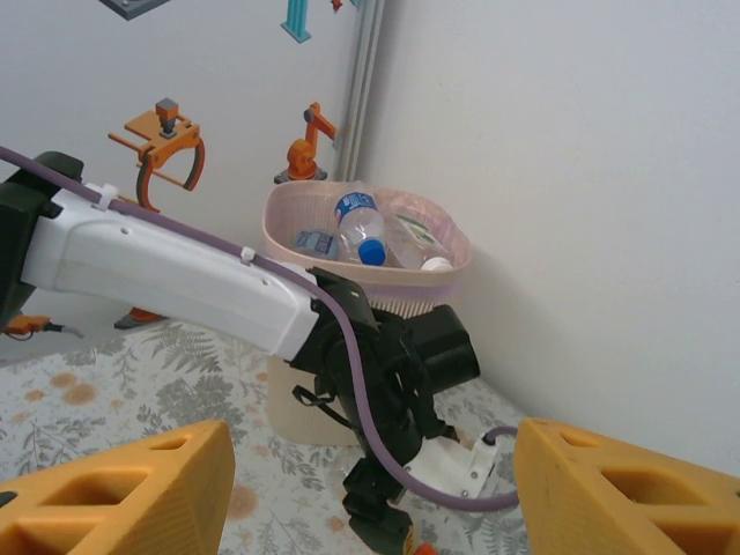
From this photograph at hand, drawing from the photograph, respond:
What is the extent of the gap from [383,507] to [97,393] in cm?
46.0

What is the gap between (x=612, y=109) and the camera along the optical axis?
607 millimetres

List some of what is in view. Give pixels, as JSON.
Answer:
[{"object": "bin", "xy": [275, 232]}]

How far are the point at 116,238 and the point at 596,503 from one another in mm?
281

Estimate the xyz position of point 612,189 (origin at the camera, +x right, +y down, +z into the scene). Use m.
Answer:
(0.333, -0.121, 0.626)

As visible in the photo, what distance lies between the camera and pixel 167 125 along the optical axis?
708 millimetres

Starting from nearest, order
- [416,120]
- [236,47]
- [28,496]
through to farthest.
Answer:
[28,496], [236,47], [416,120]

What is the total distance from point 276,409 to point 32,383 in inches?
13.77

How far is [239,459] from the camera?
0.588 m

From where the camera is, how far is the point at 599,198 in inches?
25.26

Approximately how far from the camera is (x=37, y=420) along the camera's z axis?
585mm

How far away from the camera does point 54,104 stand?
60.4 centimetres

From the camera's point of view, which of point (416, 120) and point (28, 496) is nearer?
point (28, 496)

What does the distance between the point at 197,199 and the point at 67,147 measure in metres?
0.210

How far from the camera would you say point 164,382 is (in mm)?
677

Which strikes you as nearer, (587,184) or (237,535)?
(237,535)

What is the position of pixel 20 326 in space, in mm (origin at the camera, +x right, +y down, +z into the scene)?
(-551, 79, 708)

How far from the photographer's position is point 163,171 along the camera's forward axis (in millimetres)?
739
